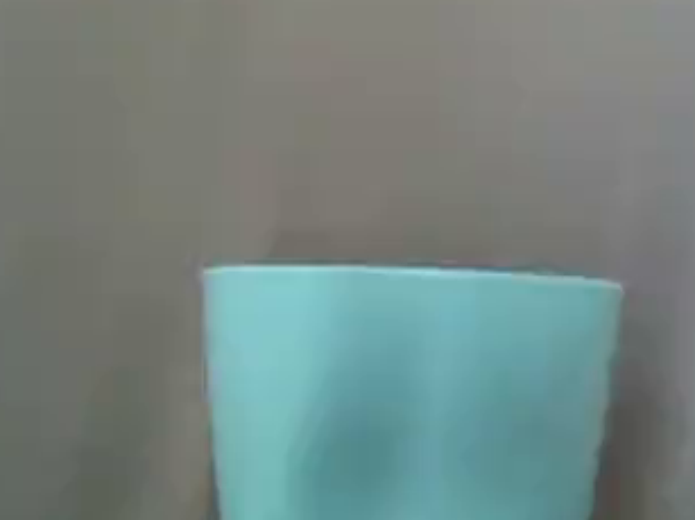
please estimate depth for point (x=476, y=405)
Tell me briefly.
Answer: 12.5 cm from the camera.
How far into the scene is point (x=601, y=102), counting from the camera? Tell me briefly.
Answer: I'd estimate 19.0 cm.
Estimate the distance from the camera to point (x=35, y=297). Tell me briefly.
Answer: Estimated at 21.6 cm.
Are the camera and point (x=166, y=261) less than 30 cm apart? Reply YES or NO.
Answer: YES
how far apart point (x=166, y=261) and point (x=261, y=71)
Tell me briefly.
Answer: I'd say 5.0 cm.
